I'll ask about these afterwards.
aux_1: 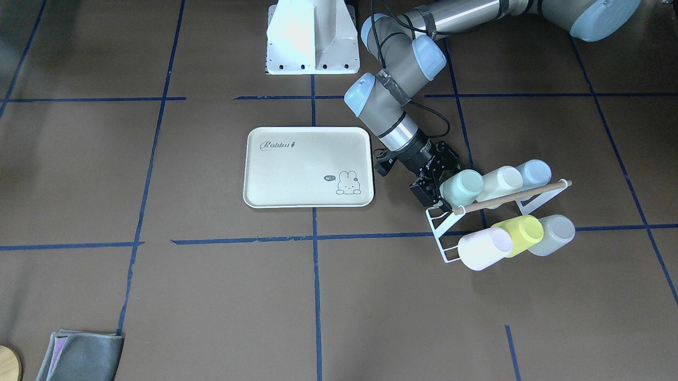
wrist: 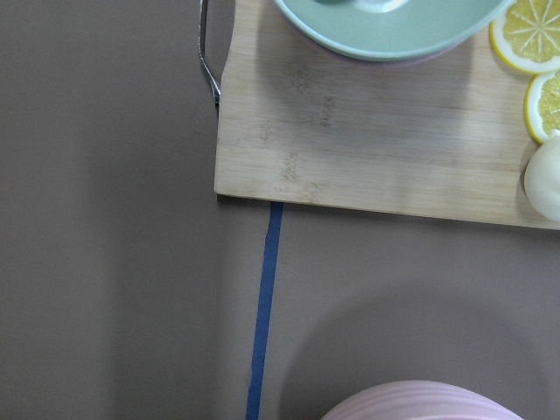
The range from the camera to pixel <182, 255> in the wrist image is 29.9 centimeters.
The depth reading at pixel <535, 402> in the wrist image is 30.3 centimeters.
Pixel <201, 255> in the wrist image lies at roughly 29.9 centimeters from the camera.
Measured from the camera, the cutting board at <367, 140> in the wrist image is 27.0 centimeters away.
